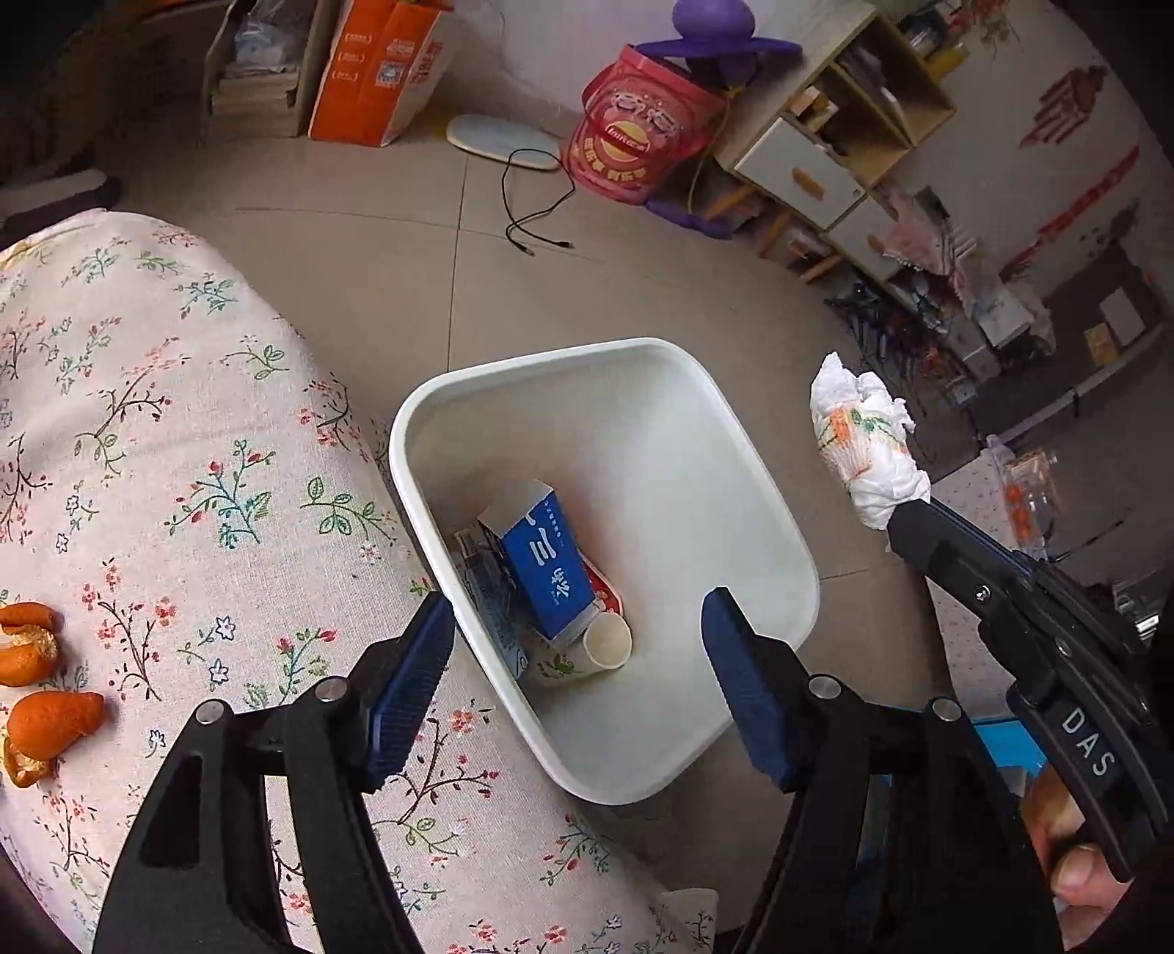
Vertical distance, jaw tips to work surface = 6.2 cm.
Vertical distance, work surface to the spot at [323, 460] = 0.0 cm.
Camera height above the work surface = 18.1 cm.
